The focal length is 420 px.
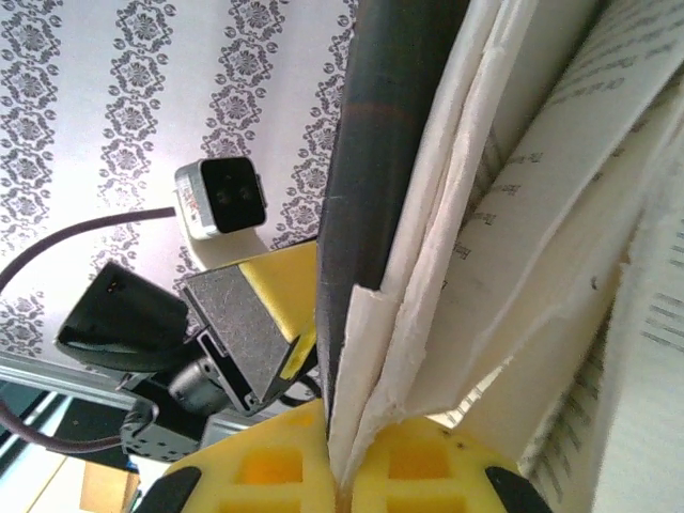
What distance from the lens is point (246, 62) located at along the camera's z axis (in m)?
0.558

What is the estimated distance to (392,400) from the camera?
0.218 ft

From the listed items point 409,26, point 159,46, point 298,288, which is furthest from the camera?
point 159,46

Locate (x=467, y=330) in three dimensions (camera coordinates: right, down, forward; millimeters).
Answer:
(24, 14, 82)

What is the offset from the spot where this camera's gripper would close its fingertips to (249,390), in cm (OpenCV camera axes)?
(-4.1, 2.2, 9.1)

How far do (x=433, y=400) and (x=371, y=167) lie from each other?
1.71 inches

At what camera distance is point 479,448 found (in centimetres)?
6.8

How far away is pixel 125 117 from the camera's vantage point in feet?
1.910

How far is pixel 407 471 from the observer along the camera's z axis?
7.1 cm

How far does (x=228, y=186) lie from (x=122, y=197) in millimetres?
471

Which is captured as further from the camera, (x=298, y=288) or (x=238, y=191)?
(x=238, y=191)

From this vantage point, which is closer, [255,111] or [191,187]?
[191,187]

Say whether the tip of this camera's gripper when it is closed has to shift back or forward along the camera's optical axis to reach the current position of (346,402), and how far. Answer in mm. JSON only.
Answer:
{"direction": "back", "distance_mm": 25}

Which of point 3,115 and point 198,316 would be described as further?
point 3,115

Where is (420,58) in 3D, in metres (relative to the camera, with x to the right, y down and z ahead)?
(0.012, -0.032, 0.066)

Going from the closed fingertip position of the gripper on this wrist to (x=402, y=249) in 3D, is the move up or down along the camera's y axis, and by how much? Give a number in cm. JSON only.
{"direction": "up", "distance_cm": 3.7}

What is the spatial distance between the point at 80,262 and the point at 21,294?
0.126 metres

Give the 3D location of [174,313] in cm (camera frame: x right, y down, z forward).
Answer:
(-10.7, 3.4, 26.8)

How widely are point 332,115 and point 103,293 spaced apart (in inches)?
16.71

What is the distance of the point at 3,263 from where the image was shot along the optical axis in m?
0.667

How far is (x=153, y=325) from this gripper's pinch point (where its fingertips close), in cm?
20.3

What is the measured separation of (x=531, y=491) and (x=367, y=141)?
0.056 meters

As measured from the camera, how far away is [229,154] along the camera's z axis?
0.604 meters

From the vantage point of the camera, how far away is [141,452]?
0.307 m

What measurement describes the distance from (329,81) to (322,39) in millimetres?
53

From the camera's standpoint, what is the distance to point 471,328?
3.22 inches

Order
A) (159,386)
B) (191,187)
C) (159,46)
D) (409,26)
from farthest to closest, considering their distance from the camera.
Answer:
(159,46)
(159,386)
(191,187)
(409,26)
